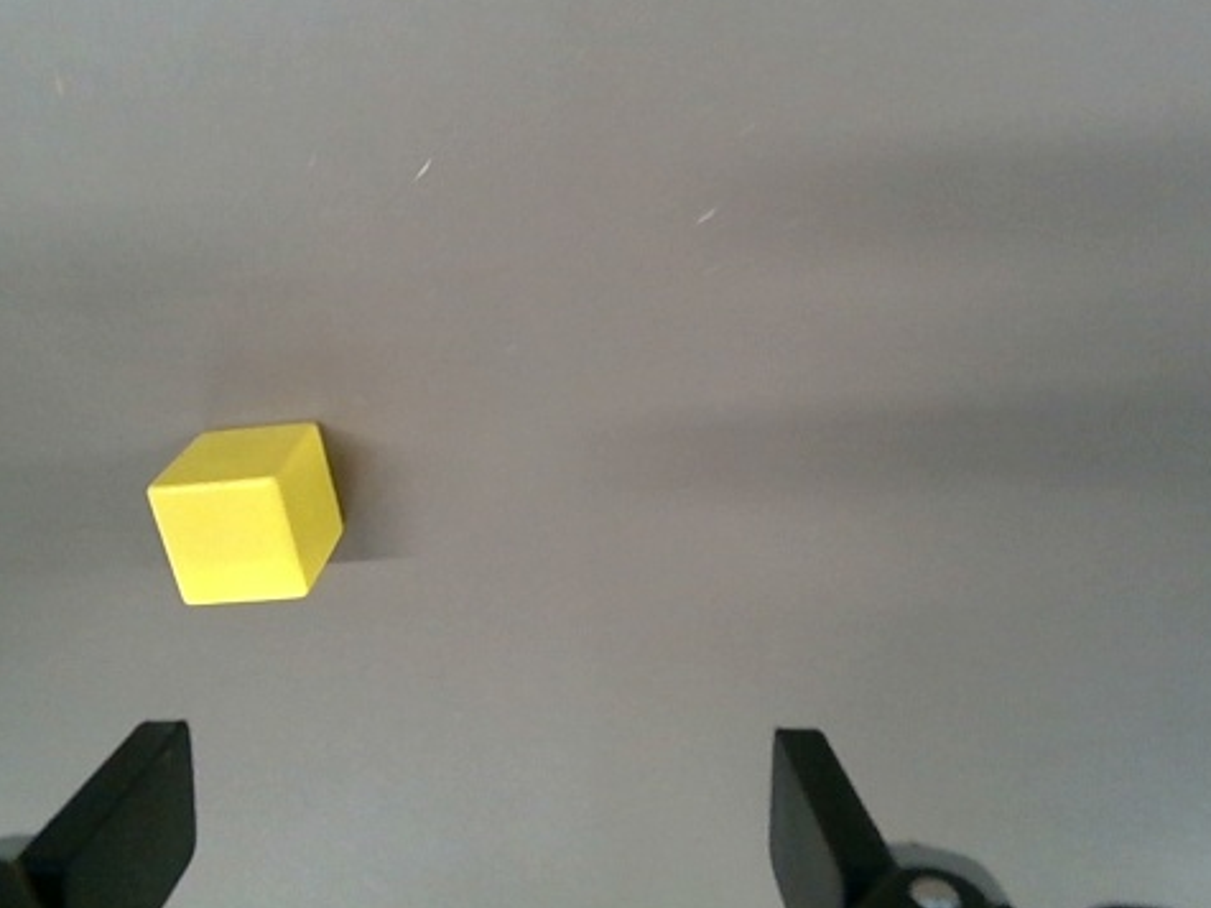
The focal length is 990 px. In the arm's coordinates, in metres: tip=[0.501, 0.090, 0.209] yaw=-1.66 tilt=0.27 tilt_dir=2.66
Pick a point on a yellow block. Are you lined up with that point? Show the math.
Yellow block: at (248, 516)
Going straight down, the gripper lands at: (580, 352)
Offset right in the picture ≈ -0.111 m
Offset up in the picture ≈ -0.044 m
Picture right, in the arm's axes = (cos(yaw), sin(yaw)) = (cos(-1.66), sin(-1.66)) = (-0.089, -0.996)
Picture up, in the arm's axes = (-sin(yaw), cos(yaw)) = (0.996, -0.089)
Move = offset right · picture right + offset up · picture up = -0.111 · (-0.089, -0.996) + (-0.044) · (0.996, -0.089) = (-0.034, 0.114) m
New position = tip + move = (0.501, 0.090) + (-0.034, 0.114) = (0.467, 0.204) m
Distance to move = √((-0.034)² + 0.114²) = 0.119 m
Lined up (within 0.02 m)? 0.119 ≥ 0.02, so no
